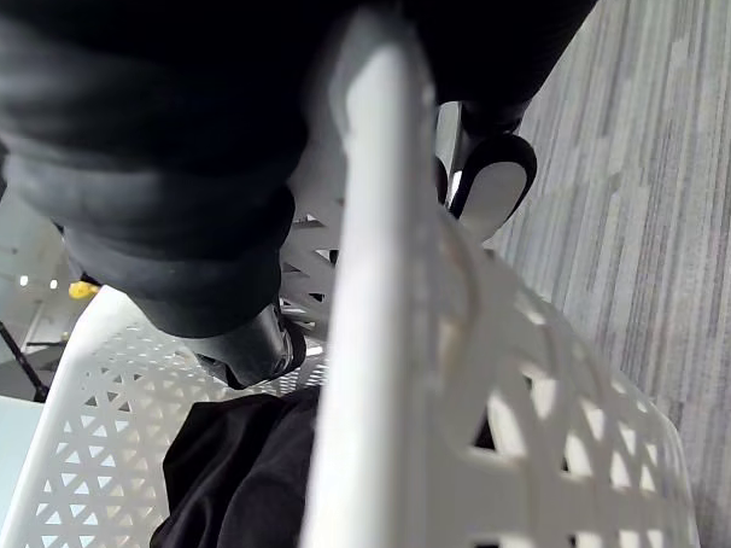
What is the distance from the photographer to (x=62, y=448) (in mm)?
176

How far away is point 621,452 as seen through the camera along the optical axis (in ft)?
0.302

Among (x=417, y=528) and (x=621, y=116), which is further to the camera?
(x=621, y=116)

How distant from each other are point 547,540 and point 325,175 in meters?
0.072

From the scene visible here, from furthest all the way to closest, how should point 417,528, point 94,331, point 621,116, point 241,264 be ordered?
point 621,116, point 94,331, point 241,264, point 417,528

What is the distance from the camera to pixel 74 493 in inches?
6.91

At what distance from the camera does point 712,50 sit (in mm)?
705

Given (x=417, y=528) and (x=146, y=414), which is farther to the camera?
(x=146, y=414)

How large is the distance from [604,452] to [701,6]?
1.063 m

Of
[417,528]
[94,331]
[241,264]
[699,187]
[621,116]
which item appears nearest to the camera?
[417,528]

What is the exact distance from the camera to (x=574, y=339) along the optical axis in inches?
3.74

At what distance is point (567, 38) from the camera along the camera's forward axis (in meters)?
0.068

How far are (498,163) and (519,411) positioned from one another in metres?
0.071

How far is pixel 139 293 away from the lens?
0.059m

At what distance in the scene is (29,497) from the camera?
162 millimetres

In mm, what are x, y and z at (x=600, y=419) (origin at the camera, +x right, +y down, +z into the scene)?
(57, 36, 90)

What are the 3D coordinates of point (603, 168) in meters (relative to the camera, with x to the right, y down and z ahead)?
(0.519, -0.230, 0.826)

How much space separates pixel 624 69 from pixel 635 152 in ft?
0.732

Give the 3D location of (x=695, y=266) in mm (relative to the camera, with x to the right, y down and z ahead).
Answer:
(547, -12, 625)

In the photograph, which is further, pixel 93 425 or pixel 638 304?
pixel 638 304

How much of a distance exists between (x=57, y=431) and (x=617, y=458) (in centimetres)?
23.7

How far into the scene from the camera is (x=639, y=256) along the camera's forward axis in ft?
2.324
